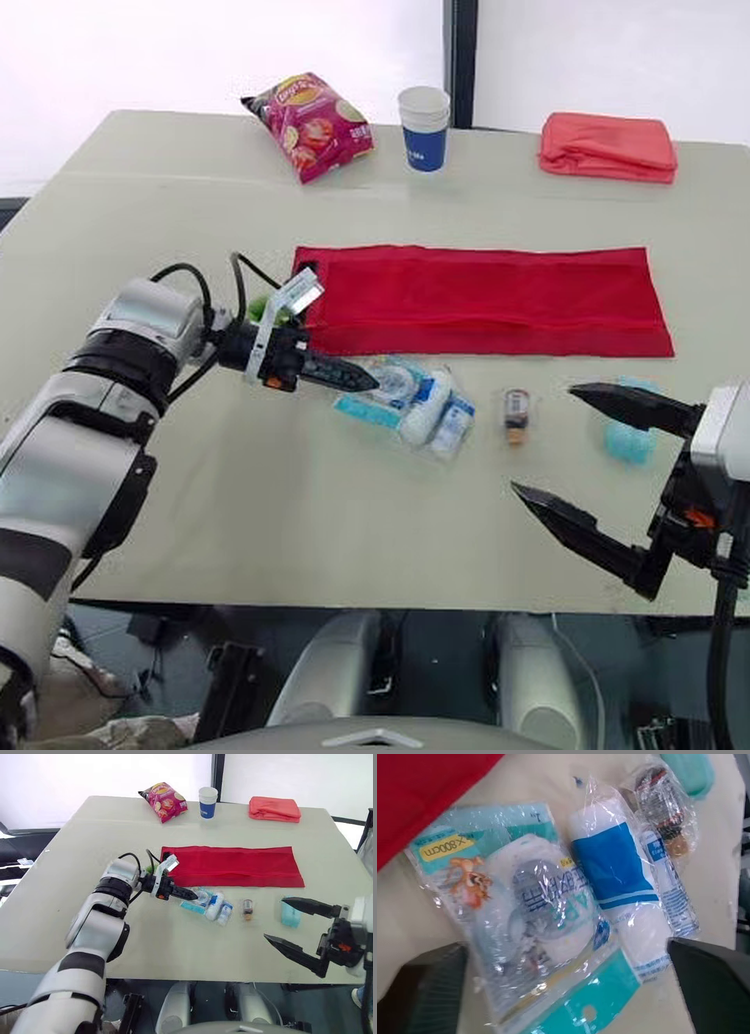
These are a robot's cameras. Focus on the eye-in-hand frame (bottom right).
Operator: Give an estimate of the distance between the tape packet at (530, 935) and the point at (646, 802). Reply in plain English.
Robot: The distance separating the tape packet at (530, 935) and the point at (646, 802) is roughly 146 mm.
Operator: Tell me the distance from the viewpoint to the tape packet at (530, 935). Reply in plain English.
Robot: The depth at the tape packet at (530, 935) is 118 mm.
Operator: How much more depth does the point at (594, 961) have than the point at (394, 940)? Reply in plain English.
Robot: Relative to the point at (394, 940), the point at (594, 961) is further back by 49 mm.
